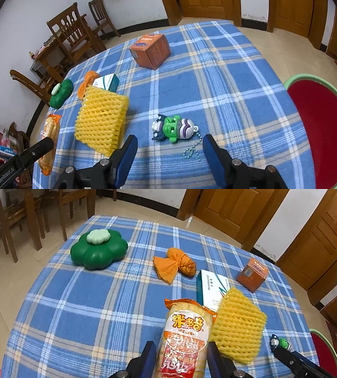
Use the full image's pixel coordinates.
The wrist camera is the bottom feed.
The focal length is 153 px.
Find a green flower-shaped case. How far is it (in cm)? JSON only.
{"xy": [99, 249], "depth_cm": 18.6}
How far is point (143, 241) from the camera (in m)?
0.267
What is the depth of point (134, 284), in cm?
20.3
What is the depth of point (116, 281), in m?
0.196
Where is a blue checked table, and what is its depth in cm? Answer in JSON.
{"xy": [85, 303], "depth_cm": 16.3}
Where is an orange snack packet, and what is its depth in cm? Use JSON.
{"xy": [182, 355], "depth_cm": 10.8}
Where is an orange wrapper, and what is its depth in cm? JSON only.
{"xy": [175, 265], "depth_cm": 22.7}
